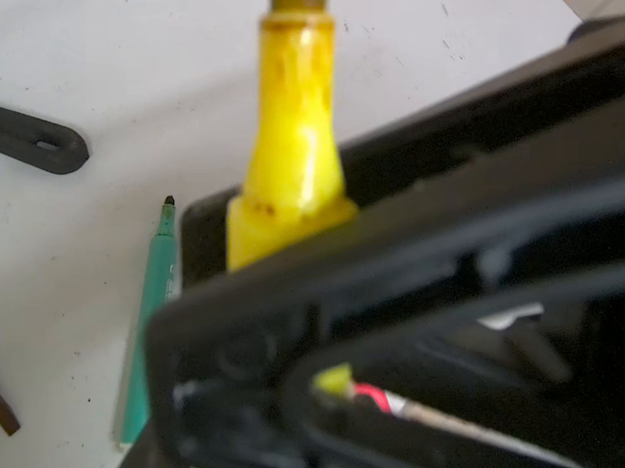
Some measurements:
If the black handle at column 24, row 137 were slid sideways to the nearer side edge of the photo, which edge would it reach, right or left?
left
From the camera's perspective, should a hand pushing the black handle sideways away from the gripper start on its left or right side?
right
